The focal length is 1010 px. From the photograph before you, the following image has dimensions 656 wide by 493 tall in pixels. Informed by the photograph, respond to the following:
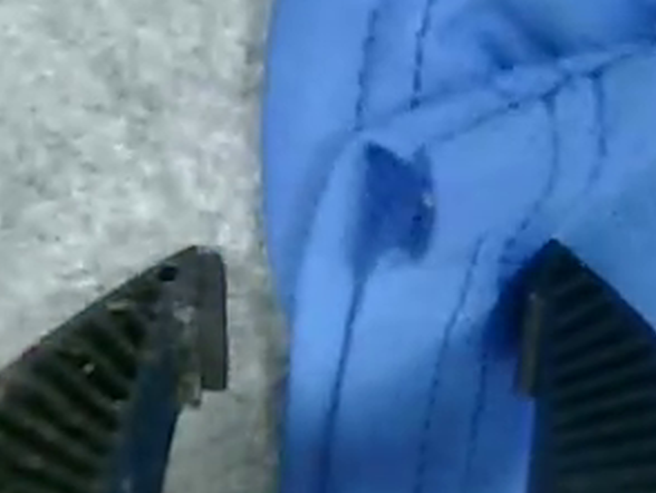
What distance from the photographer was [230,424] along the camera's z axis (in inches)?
5.34

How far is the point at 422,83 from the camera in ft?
0.358

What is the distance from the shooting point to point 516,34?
0.108 m

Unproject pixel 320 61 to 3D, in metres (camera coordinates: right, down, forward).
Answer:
(-0.001, -0.020, 0.108)

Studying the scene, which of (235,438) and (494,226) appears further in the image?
(235,438)

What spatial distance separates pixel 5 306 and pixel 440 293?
0.170 ft

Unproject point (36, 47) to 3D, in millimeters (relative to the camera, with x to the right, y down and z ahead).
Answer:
(-31, -21, 105)

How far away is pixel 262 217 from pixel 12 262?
0.098ft

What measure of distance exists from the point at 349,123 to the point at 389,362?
28 mm

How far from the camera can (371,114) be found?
11.0 centimetres

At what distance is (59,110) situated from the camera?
109mm

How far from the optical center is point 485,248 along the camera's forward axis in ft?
0.371

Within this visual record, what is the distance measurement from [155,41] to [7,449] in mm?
43

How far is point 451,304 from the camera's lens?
0.378 ft

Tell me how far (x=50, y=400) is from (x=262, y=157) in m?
0.035

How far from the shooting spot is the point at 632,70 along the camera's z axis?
0.357 feet

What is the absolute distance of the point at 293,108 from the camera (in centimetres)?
11.0

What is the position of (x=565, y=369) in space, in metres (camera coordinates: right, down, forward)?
(0.023, 0.012, 0.102)

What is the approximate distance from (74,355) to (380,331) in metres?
0.034
